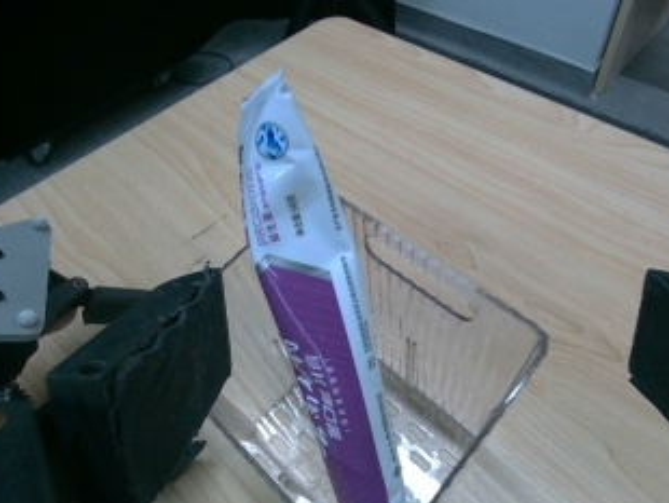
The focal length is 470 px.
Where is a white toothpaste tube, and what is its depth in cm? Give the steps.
Location: (301, 236)
Endpoints: (274, 315), (364, 285)
Apparent size = √((364 - 274)² + (315 - 285)²) = 95 px
True size ≈ 3.6 cm
Depth = focal length · true size / apparent size = 470 · 3.6 / 95 = 17.8 cm
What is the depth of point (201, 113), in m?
0.41
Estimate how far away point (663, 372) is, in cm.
8.3
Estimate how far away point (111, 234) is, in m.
0.33
